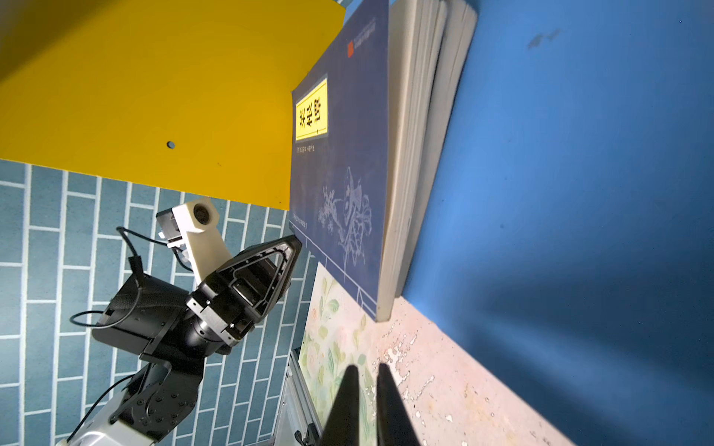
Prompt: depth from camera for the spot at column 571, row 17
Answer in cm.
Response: 8.1cm or so.

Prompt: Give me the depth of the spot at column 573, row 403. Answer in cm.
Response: About 7.1cm from the camera.

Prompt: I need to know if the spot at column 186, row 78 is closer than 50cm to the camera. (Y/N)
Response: Y

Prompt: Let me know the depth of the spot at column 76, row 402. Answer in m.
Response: Close to 0.501m.

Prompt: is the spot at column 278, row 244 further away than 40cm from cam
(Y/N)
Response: N

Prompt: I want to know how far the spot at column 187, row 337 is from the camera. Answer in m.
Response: It's roughly 0.270m from the lens.

